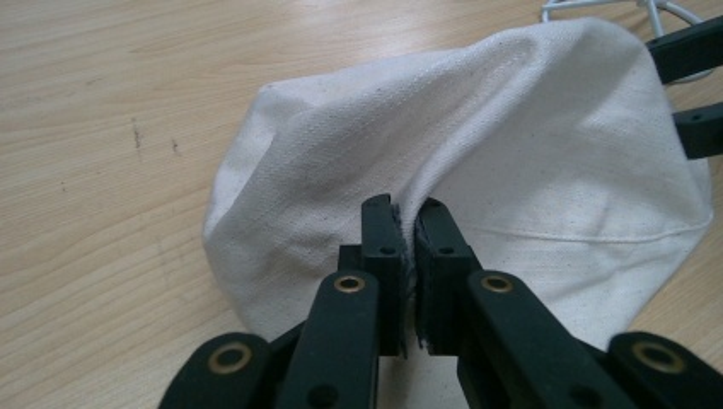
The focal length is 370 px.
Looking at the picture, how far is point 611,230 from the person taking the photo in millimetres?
165

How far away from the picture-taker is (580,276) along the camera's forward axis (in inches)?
6.50

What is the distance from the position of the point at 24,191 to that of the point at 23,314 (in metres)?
0.079

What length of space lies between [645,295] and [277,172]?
0.176 meters

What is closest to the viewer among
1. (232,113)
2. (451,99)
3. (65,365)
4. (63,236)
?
(451,99)

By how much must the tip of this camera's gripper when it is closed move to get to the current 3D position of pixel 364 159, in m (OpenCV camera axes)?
(-0.004, -0.009, 0.004)

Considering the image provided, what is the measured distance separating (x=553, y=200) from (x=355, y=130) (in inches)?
4.18

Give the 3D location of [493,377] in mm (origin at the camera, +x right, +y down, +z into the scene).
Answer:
(24, 31, 66)

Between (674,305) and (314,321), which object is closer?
(314,321)

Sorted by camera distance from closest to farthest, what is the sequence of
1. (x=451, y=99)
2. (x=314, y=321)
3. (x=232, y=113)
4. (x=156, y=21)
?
(x=314, y=321) → (x=451, y=99) → (x=232, y=113) → (x=156, y=21)

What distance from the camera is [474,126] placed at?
0.349ft

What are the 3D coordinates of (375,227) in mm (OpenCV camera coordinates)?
(3, 6, 90)

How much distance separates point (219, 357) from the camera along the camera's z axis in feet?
0.187

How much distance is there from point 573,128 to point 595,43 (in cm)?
3.2

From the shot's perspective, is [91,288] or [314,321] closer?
[314,321]

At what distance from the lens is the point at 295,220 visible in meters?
0.114

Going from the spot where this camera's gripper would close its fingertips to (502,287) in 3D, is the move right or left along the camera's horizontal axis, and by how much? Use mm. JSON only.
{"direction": "right", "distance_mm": 23}

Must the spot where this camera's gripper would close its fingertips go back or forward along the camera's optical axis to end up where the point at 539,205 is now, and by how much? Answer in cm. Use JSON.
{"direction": "forward", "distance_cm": 5.4}

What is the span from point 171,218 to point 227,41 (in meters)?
0.167

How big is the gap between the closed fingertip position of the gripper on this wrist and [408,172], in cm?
1.4

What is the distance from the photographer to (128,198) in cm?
20.7

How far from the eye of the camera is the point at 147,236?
19.3 cm

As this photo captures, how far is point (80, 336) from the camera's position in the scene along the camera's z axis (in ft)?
0.537

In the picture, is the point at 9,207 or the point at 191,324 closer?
the point at 191,324

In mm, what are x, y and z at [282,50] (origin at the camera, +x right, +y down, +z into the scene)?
(-62, -121, 288)

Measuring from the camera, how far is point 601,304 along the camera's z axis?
0.165m

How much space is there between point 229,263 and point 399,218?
0.191 ft
